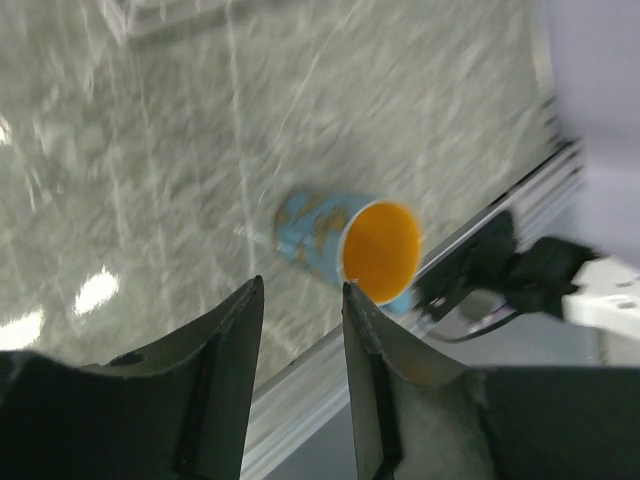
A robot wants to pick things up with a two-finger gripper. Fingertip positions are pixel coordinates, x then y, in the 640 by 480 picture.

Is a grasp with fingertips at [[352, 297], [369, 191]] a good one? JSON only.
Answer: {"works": true}

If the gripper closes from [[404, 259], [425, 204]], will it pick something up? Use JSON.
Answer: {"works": false, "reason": "slips"}

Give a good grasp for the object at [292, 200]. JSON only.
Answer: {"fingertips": [[354, 297], [373, 191]]}

